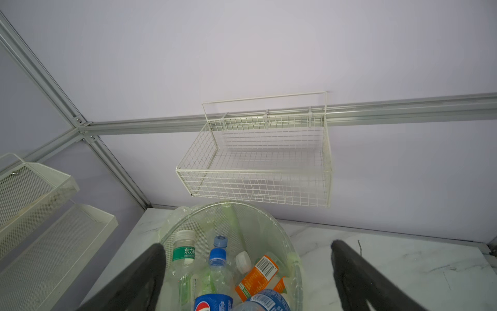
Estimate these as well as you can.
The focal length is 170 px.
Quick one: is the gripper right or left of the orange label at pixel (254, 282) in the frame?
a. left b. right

a.

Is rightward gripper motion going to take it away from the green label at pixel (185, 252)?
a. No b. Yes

b.

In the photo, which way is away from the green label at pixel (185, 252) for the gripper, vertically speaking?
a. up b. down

a.

